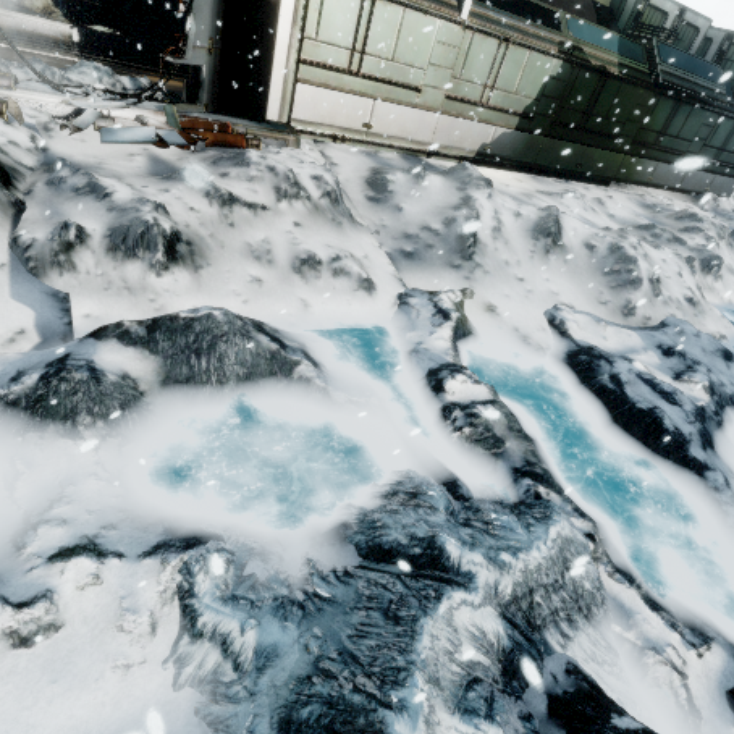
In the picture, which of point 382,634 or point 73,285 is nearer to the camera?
point 382,634

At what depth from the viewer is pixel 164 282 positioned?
652 cm

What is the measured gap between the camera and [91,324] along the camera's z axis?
19.5ft

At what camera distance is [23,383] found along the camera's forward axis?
4.78 metres

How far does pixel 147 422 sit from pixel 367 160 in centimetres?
830

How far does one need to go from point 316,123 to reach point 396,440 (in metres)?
8.22

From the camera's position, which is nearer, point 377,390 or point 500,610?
point 500,610

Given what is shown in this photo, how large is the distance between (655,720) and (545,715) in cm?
122

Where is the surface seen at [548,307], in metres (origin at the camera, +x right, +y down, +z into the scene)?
(3.32, -1.07, 9.30)

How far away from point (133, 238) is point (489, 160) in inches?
407

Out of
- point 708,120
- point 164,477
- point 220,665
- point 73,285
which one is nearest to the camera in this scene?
point 220,665

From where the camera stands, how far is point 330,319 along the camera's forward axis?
7.36 m

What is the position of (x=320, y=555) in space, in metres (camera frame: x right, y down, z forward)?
(-0.37, 1.56, 4.29)

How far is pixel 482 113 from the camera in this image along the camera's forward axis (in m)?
12.7

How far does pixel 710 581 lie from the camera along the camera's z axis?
5337 mm

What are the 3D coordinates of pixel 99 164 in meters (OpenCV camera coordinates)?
(-3.87, -2.95, 7.67)

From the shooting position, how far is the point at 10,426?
460cm

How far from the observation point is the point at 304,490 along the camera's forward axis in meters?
5.12

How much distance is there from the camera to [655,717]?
158 inches

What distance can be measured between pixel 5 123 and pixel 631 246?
1134cm

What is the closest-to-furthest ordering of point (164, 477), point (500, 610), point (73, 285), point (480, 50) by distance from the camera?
1. point (500, 610)
2. point (164, 477)
3. point (73, 285)
4. point (480, 50)

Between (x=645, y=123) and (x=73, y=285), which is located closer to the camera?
(x=73, y=285)

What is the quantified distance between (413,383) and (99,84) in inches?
314
